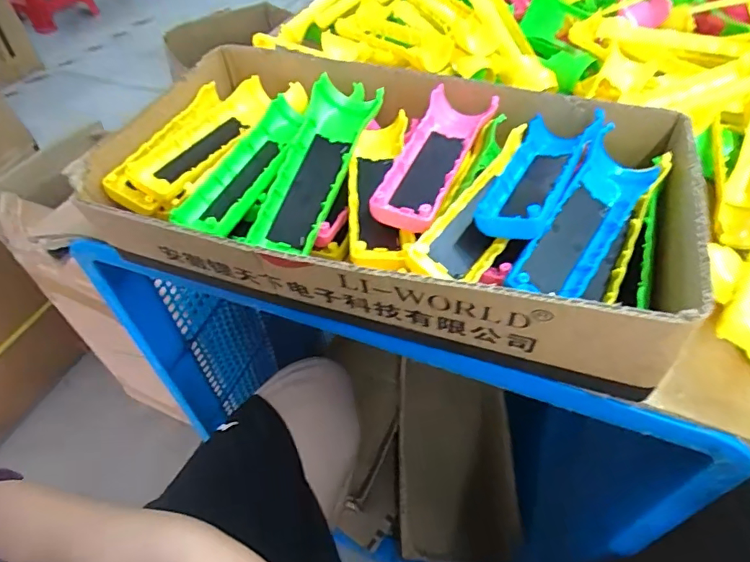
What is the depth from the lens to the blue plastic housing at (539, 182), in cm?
33.4
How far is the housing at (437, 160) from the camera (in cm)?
35.2
